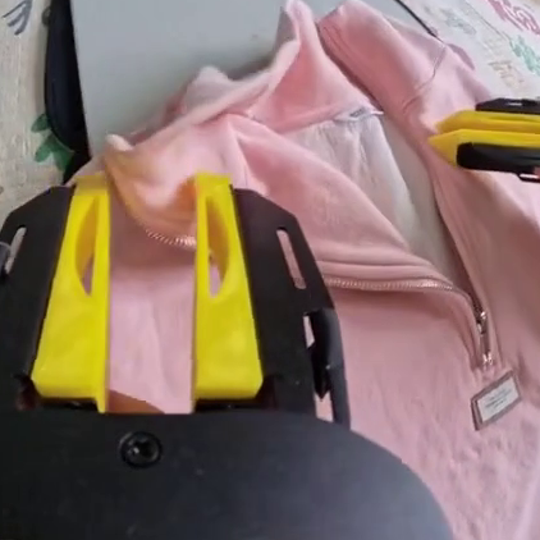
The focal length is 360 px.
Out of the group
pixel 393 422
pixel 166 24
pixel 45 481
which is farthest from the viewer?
pixel 166 24

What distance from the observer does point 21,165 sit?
0.248 meters

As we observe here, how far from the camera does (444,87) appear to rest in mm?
324

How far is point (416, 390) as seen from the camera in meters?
0.246

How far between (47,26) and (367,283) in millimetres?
450

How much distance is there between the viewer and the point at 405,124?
31.5cm

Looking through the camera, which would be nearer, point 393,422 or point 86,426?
point 86,426

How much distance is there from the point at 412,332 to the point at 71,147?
0.308 meters

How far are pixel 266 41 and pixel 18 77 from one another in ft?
0.945

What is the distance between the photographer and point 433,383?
0.251m

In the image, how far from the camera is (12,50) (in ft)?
0.931

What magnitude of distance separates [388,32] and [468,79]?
0.371 ft

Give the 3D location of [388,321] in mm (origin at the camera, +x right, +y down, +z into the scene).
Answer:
(84, 39, 259)

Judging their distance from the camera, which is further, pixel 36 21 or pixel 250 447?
pixel 36 21

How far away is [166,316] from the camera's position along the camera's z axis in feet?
0.684

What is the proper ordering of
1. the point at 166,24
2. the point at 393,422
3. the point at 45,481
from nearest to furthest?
the point at 45,481
the point at 393,422
the point at 166,24

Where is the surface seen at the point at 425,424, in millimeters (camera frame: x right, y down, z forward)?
(111, 109, 240)

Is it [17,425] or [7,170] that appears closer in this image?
[17,425]

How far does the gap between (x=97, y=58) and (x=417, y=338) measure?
1.250 ft

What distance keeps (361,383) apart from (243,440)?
197mm

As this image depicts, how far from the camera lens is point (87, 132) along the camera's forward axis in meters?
0.256

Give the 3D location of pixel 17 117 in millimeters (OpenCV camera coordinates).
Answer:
(-239, -139, 260)

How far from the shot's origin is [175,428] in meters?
0.058
